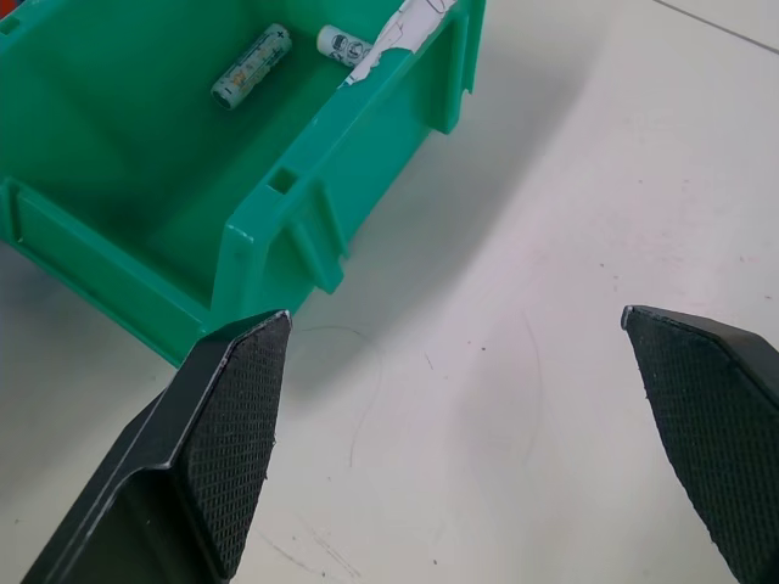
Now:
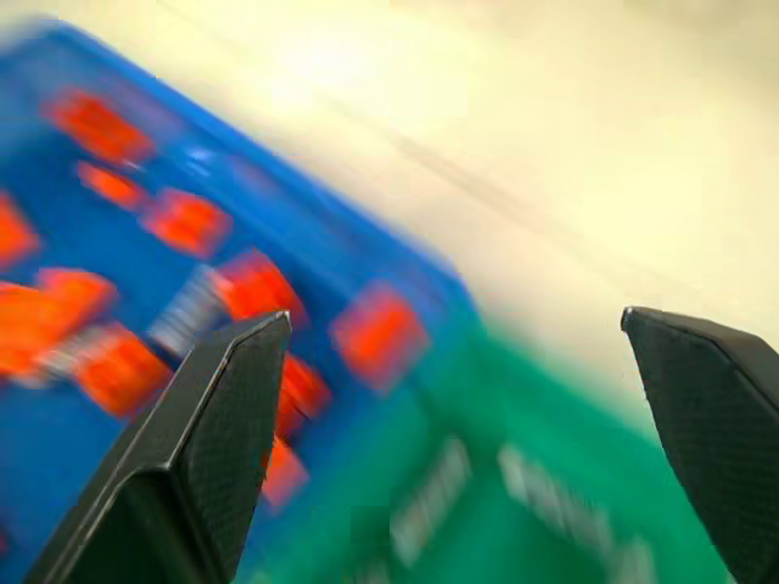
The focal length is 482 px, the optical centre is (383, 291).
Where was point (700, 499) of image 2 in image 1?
on the gripper
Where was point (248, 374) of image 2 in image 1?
on the gripper
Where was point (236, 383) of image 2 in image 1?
on the gripper
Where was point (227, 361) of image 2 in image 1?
on the gripper
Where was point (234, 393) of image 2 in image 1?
on the gripper
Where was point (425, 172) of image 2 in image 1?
out of view
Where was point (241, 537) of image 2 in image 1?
on the gripper
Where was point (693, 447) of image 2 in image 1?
on the gripper
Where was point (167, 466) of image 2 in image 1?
on the gripper
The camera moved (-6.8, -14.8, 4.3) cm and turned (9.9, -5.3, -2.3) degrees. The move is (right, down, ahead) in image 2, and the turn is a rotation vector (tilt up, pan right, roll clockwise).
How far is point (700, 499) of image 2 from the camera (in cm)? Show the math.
In image 1: it moves with the camera, so can't triangulate
Depth ~ 7.6 cm
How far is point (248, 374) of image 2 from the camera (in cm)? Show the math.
In image 1: it moves with the camera, so can't triangulate
Depth ~ 7.8 cm
